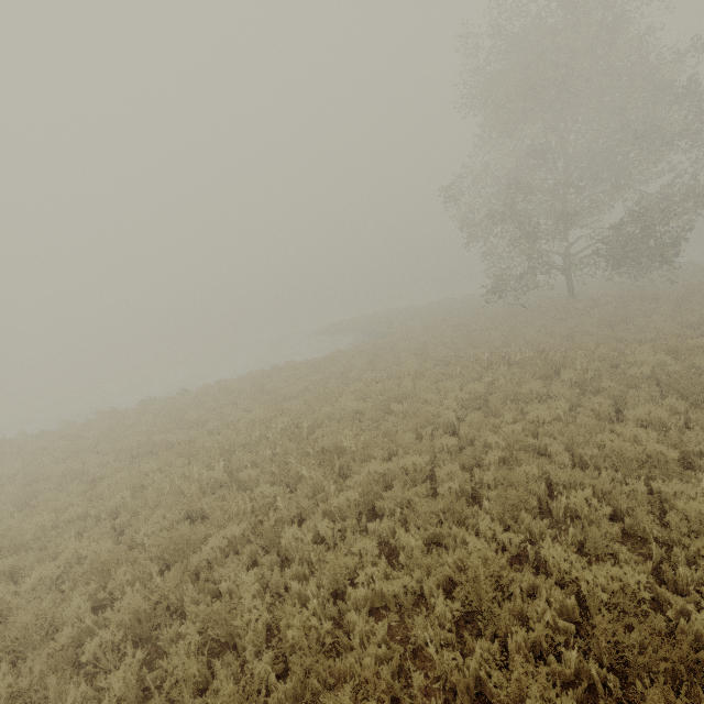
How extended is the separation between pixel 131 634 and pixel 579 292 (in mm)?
32489

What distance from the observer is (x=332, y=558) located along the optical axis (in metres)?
5.32

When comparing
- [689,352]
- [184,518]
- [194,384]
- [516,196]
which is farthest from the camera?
[194,384]

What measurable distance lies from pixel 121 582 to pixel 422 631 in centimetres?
485

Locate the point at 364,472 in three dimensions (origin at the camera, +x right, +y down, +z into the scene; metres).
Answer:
(0.27, 2.61, 7.62)

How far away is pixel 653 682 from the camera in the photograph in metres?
3.23

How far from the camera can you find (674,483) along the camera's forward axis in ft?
19.1

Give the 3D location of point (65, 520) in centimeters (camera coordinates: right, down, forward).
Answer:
(-660, 389, 810)

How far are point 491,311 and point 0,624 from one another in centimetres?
2691

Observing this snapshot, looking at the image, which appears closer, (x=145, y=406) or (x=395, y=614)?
(x=395, y=614)

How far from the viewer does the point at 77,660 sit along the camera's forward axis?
494 cm

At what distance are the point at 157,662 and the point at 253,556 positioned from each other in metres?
1.87

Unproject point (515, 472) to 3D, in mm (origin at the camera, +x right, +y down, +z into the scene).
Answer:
(2917, 2151, 6285)

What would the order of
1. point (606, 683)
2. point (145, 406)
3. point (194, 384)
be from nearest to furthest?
point (606, 683) → point (145, 406) → point (194, 384)

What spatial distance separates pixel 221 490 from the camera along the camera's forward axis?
8242 millimetres

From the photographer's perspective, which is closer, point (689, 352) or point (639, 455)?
point (639, 455)

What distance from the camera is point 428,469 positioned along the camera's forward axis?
7547 millimetres
